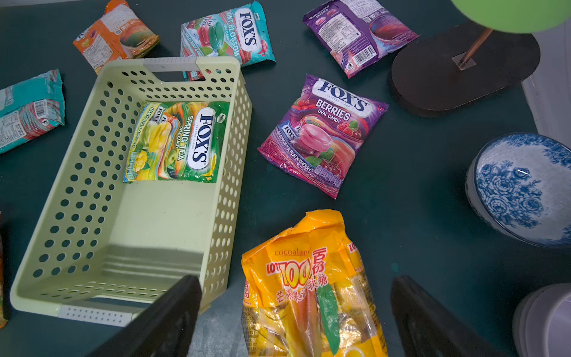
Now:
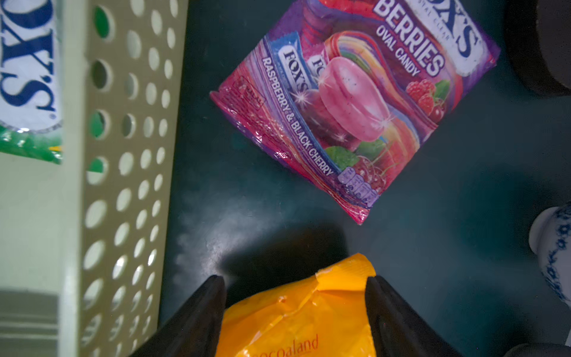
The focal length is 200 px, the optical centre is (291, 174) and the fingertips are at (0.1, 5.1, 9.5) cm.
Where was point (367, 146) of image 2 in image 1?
[324, 153]
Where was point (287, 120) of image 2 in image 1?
[287, 150]
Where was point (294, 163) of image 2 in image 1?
[293, 169]
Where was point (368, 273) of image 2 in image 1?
[336, 214]
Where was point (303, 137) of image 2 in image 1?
[295, 156]
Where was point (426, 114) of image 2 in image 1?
[349, 135]
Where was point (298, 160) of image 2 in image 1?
[294, 166]
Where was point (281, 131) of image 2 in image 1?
[286, 156]
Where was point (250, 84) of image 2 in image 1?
[272, 141]
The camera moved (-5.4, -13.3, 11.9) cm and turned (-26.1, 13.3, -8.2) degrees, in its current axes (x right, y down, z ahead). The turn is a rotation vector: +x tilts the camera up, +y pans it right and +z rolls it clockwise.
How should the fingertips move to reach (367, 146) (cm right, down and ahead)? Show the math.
Match in image 1: (324, 153)
Lens distortion: small
Corrected for the turn = (324, 153) rotated by (26.1, -13.3, 8.2) degrees = (289, 52)
Parallax in y = 52 - 146 = -94 px
Pixels from centre = 52 - 174 = -122 px
Depth = (focal length × move down - pixels from centre × move ahead) / parallax = (200 × (-13.3) - (-122) × 11.9) / (-94) = (-2660 - (-1451.8)) / (-94) = -1208.2 / (-94) = 12.9 cm
Right of the camera = (x - centre x) × depth / focal length = (367 - 291) × 12.9 / 200 = 4.9 cm
Down from the camera = (y - centre y) × depth / focal length = (146 - 174) × 12.9 / 200 = -1.8 cm
Offset = (right, down, depth) - fingertips = (4.9, -1.8, 12.9) - (0.1, 5.1, 9.5) = (4.8, -6.9, 3.4) cm
Between the fingers? no
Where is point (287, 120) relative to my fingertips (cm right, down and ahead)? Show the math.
Match in image 1: (287, 150)
Lens distortion: small
Corrected for the turn = (287, 150) rotated by (26.1, -13.3, 8.2) degrees = (245, 37)
Parallax in y = 37 - 120 = -83 px
Pixels from centre = 37 - 174 = -137 px
Depth = (focal length × move down - pixels from centre × move ahead) / parallax = (200 × (-13.3) - (-137) × 11.9) / (-83) = (-2660 - (-1630.3)) / (-83) = -1029.7 / (-83) = 12.4 cm
Right of the camera ≈ -0.3 cm
Down from the camera ≈ -3.1 cm
Offset = (right, down, depth) - fingertips = (-0.3, -3.1, 12.4) - (0.1, 5.1, 9.5) = (-0.4, -8.2, 2.9) cm
Between the fingers? no
